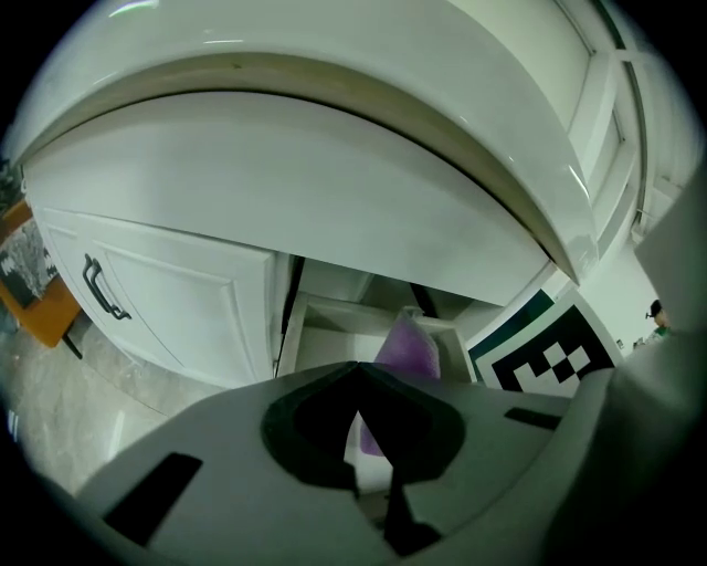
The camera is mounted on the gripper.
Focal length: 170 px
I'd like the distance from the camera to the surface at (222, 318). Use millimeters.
I'd estimate 147 mm.

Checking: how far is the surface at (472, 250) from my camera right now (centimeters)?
About 11.7 cm from the camera.

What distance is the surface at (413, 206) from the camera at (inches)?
Looks like 3.6 in.

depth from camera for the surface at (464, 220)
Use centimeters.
Around 9.9 cm.

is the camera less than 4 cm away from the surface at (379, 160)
No

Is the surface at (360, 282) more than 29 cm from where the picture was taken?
Yes

